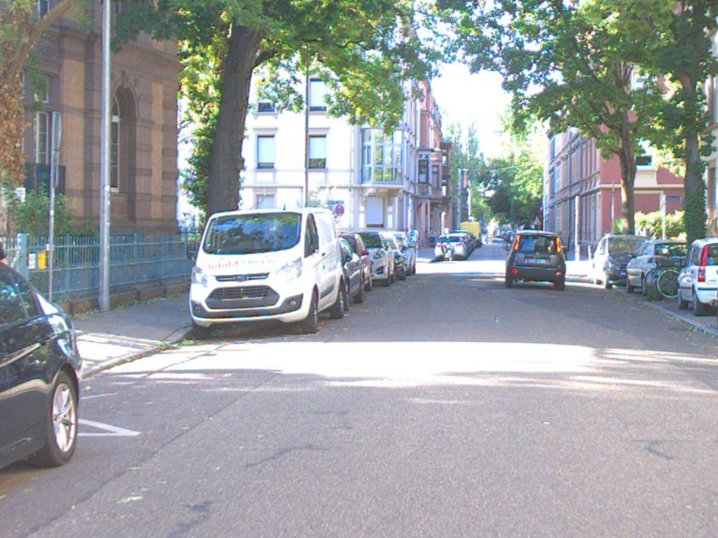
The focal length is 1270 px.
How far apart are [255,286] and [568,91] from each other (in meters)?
26.1

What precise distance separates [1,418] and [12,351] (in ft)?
1.26

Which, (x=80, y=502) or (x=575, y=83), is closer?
(x=80, y=502)

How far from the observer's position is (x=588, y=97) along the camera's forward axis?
4414 cm

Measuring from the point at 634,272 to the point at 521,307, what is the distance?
10816 millimetres

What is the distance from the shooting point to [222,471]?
8264mm

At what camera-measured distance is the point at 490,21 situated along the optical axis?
152 feet

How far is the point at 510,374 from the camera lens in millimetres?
13481

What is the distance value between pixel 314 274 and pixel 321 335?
110 centimetres

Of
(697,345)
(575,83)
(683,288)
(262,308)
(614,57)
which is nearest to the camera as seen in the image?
(697,345)

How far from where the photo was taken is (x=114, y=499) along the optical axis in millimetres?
7535

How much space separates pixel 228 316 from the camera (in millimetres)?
19609

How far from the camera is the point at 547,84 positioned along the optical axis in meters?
47.5

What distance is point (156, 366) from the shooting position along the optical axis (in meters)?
15.6

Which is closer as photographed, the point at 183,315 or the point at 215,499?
the point at 215,499

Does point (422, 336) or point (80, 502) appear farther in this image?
point (422, 336)

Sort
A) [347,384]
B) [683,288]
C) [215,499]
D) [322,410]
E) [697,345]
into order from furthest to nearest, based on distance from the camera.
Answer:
[683,288]
[697,345]
[347,384]
[322,410]
[215,499]

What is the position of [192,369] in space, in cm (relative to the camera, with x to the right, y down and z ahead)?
(-192, 110, 1494)

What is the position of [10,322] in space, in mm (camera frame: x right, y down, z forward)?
(-2128, 307, 7950)

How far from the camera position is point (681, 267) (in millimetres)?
30041

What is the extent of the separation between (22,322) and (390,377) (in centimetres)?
603

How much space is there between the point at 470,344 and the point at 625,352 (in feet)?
6.90

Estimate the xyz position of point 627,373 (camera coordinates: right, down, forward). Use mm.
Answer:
(2946, 1089, 13830)
